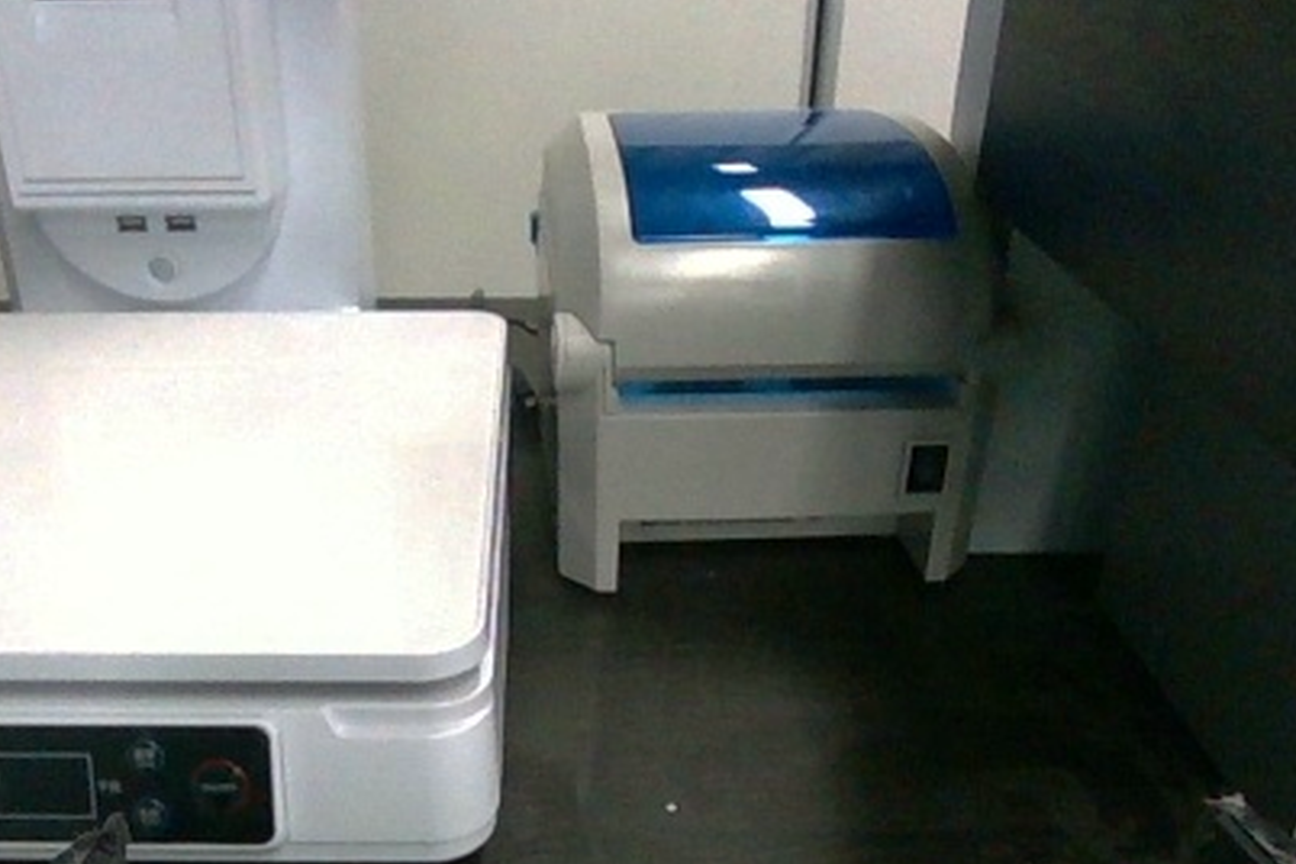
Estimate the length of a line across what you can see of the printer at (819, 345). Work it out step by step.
Real size ≈ 16.9 cm
Edges: (549, 354), (988, 341)
Size in pixels = sqrt((988 - 549)^2 + (354 - 341)^2) = 439 px
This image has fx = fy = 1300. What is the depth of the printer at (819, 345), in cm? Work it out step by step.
Distance from the camera = focal length * real size / size in pixels = 1300 * 16.9 / 439 = 50.0 cm
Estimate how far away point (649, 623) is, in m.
0.537
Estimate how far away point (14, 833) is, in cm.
37.4
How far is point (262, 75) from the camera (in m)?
0.596
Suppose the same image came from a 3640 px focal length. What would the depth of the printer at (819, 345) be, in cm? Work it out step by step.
Distance from the camera = focal length * real size / size in pixels = 3640 * 16.9 / 439 = 140.1 cm
